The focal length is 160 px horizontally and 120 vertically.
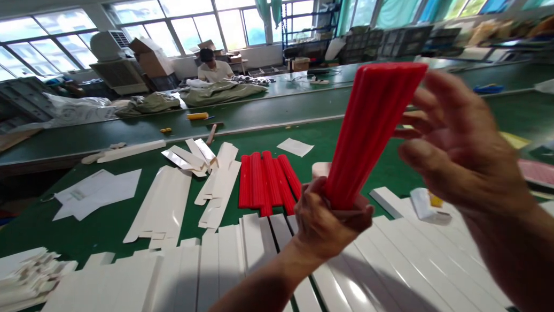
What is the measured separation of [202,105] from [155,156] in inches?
32.91

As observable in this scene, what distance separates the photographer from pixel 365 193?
669 mm

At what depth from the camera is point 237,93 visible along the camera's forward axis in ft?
4.852

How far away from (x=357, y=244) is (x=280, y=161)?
43.1cm

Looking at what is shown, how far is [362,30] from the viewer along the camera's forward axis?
15.737 feet

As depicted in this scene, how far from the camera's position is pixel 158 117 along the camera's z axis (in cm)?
135.1

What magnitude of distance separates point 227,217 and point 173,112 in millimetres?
1488

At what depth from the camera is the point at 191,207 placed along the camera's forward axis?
622 millimetres

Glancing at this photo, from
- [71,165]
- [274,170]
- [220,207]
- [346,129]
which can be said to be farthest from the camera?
[71,165]

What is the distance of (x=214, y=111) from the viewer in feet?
4.325

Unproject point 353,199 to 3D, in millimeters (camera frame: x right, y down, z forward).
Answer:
(91, 69, 223)

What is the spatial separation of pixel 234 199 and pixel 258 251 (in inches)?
9.75

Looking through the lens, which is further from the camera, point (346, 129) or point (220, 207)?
point (220, 207)

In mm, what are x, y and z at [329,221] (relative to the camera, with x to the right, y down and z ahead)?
(64, 109, 235)

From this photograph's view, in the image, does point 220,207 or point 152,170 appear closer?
point 220,207

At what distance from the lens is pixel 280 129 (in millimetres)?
985

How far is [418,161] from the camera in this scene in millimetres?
130

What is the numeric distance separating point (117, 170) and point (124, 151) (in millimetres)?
186

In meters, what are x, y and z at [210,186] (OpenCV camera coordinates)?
(-0.264, 0.158, 0.645)

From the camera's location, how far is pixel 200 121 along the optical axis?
3.862 feet

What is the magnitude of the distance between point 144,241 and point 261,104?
140.5 centimetres

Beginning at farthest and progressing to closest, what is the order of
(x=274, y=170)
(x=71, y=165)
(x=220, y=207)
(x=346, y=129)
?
(x=71, y=165) > (x=274, y=170) > (x=220, y=207) > (x=346, y=129)
